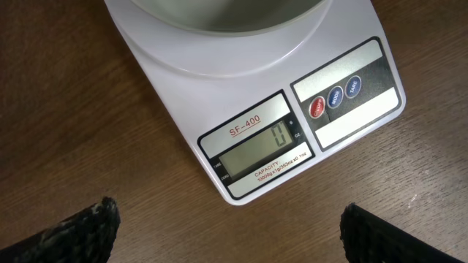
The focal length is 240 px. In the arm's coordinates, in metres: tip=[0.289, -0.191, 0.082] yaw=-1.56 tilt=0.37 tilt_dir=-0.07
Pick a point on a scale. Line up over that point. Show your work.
Scale: at (276, 92)
Spot straight below the gripper: (229, 170)
Gap right in the image ≈ 0.031 m
Gap up in the image ≈ 0.056 m
Image right, in the arm's axes = (cos(yaw), sin(yaw)) = (cos(-1.56), sin(-1.56)) = (0.011, -1.000)
Image up, in the arm's axes = (-sin(yaw), cos(yaw)) = (1.000, 0.011)
Move = gap right · image right + gap up · image up = 0.031 · (0.011, -1.000) + 0.056 · (1.000, 0.011) = (0.056, -0.030) m
New position = tip + move = (0.289, -0.191) + (0.056, -0.030) = (0.345, -0.221) m
Distance to move = √(0.056² + (-0.030)²) = 0.064 m
Lined up before moving (within 0.02 m)? 0.064 ≥ 0.02, so no
